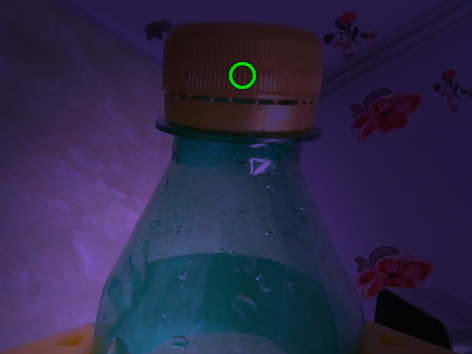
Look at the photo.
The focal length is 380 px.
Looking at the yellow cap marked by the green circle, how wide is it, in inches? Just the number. 0.7
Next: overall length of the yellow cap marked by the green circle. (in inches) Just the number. 1.2
